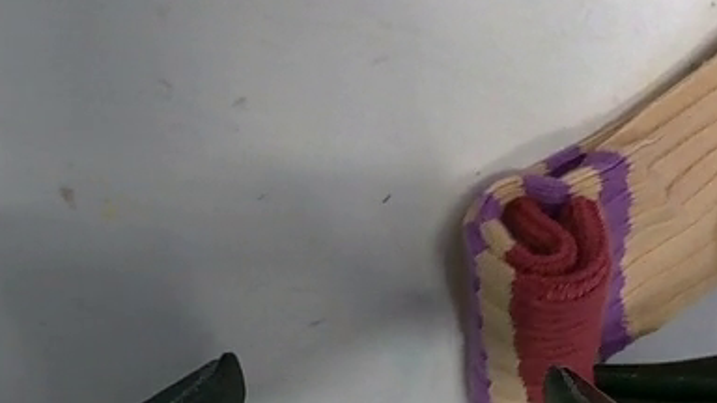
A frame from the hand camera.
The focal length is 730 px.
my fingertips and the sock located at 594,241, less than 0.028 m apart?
no
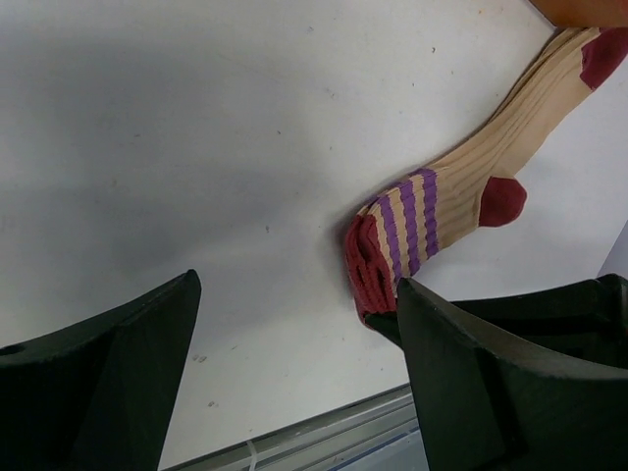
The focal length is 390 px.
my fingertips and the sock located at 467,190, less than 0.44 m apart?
yes
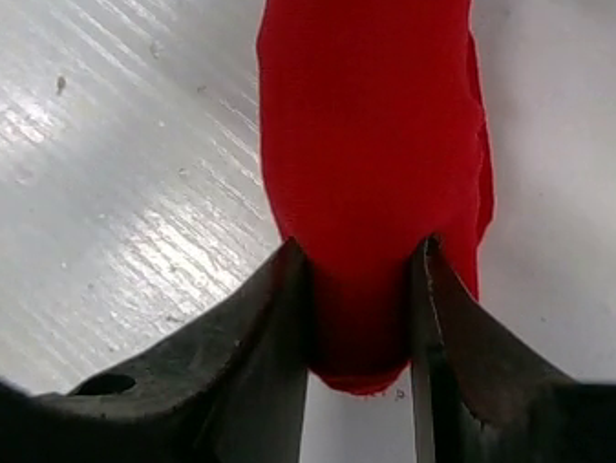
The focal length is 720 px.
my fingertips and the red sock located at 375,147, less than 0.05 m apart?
yes
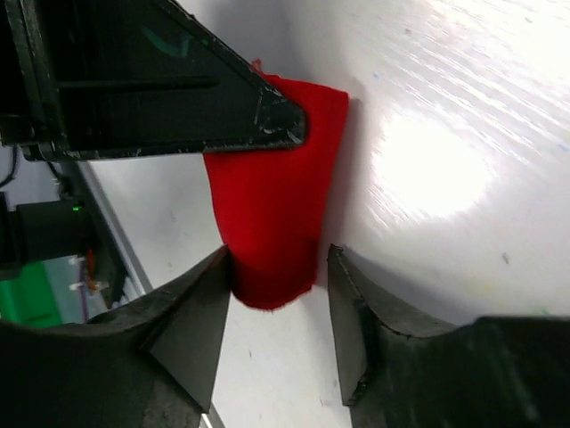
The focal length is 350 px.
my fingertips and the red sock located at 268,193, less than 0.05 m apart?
yes
